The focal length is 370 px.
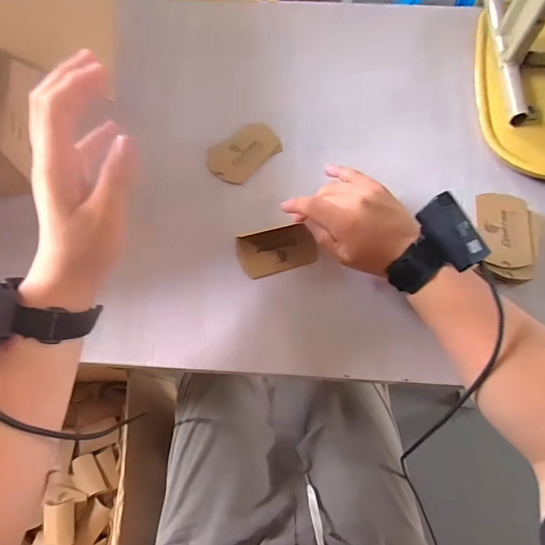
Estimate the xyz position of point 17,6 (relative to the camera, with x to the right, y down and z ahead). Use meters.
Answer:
(-0.242, -0.249, 0.373)

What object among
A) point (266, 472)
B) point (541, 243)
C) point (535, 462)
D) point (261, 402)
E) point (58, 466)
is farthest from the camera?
point (58, 466)

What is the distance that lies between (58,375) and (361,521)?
42.5cm

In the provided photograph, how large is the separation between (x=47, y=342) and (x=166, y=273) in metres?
0.19

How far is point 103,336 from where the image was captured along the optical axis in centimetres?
39.6

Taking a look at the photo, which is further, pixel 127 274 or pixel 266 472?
pixel 266 472

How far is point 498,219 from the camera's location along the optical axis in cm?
42.7

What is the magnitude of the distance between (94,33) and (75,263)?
0.963ft

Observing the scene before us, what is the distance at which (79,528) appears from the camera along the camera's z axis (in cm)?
67.2

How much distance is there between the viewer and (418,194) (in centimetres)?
47.1

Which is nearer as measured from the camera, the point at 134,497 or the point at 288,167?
the point at 288,167

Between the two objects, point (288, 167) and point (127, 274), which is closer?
point (127, 274)

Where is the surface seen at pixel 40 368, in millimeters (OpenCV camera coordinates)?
(-179, 75, 276)

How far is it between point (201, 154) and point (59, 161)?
0.26 m

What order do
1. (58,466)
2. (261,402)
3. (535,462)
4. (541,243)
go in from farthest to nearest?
(58,466)
(261,402)
(541,243)
(535,462)

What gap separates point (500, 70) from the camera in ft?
1.71

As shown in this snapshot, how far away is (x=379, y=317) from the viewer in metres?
0.40

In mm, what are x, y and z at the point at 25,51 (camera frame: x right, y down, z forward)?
(-232, -205, 366)

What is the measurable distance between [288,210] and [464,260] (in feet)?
0.59

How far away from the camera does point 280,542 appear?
17.45 inches

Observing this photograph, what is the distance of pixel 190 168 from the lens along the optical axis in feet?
1.61

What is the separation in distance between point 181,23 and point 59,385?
0.56 m

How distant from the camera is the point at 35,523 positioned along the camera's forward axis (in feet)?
2.23
